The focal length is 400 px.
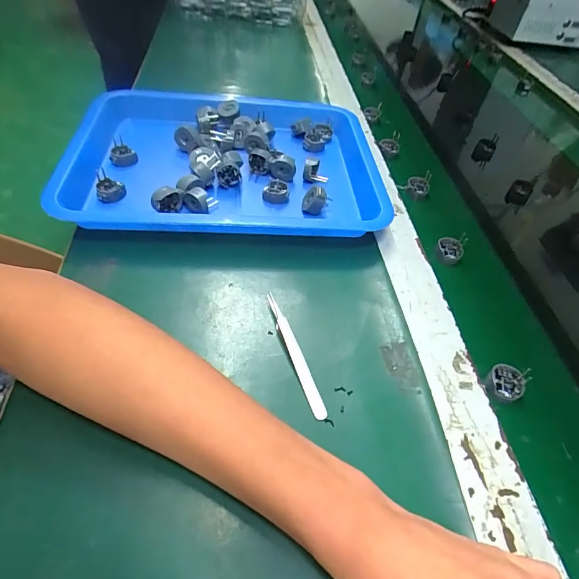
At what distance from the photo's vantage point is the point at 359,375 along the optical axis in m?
0.30

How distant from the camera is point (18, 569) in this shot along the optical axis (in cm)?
20.7

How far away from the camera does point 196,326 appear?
12.48 inches

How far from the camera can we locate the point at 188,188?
0.40 m

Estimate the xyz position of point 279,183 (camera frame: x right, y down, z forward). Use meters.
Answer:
(-0.011, -0.116, 0.434)

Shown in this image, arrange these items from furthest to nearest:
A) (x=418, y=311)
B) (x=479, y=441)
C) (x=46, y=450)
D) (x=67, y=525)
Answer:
(x=418, y=311) > (x=479, y=441) > (x=46, y=450) > (x=67, y=525)

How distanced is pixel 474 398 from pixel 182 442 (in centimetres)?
21.5

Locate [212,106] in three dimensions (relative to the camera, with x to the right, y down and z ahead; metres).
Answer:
(-0.100, -0.240, 0.519)

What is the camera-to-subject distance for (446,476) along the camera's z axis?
26.0 cm

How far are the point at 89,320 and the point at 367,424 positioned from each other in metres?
0.19

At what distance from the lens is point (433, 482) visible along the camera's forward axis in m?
0.26

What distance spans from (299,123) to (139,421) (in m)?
0.45

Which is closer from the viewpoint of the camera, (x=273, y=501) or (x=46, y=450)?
(x=273, y=501)

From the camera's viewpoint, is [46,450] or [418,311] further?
[418,311]

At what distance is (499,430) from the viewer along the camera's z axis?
285mm

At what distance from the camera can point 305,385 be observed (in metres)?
0.29

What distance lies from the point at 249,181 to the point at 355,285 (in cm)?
19.2

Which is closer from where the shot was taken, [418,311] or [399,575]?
[399,575]

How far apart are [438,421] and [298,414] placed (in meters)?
0.10

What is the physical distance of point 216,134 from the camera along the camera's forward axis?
48.6 centimetres

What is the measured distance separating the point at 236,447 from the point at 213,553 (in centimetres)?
6.5

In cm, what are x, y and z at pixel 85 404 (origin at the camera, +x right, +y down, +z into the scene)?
(-12.0, 6.8, 23.4)

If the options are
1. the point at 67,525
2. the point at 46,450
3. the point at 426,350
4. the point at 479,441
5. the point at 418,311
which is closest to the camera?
the point at 67,525
